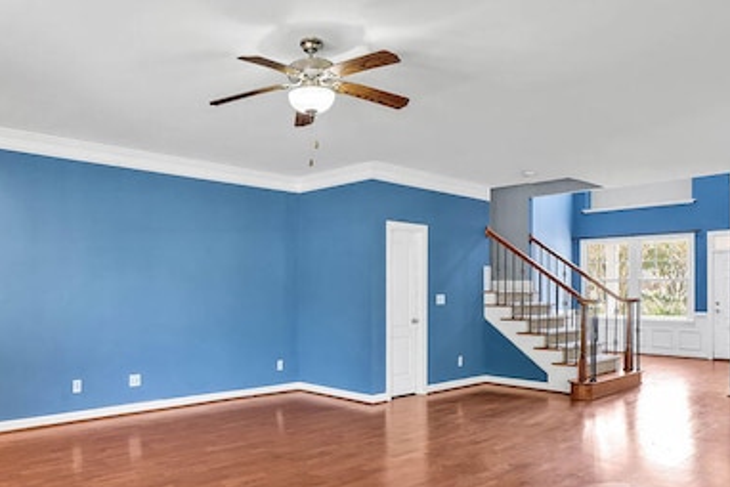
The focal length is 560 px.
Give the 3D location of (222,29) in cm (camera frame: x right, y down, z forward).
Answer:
(-81, -118, 315)

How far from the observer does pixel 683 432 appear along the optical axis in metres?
5.53

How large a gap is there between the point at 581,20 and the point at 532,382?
17.6 feet

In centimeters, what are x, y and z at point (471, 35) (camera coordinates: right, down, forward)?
(56, -116, 345)

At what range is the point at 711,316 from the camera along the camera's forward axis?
11.2 m

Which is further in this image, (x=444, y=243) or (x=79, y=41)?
(x=444, y=243)

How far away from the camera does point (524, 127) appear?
539 cm

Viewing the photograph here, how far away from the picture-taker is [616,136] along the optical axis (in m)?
5.84

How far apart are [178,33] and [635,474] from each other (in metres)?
4.21

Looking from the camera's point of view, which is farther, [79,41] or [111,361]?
[111,361]

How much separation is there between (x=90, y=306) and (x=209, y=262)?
1.45 metres

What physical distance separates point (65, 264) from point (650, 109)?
5200 mm

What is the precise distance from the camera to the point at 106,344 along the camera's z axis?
5.16 meters

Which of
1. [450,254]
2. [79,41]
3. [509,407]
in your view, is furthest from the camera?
[450,254]

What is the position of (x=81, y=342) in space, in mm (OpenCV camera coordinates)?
(-2752, 958, 4981)

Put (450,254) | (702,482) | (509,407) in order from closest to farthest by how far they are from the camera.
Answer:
(702,482)
(509,407)
(450,254)

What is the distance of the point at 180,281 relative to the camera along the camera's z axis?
5.84 m

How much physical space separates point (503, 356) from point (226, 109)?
528 centimetres

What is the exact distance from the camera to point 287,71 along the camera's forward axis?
320 cm

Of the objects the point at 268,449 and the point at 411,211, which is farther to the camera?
the point at 411,211

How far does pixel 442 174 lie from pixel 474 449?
3.65m

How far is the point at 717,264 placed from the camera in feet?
36.8

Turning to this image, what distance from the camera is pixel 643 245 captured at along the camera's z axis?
11958 mm
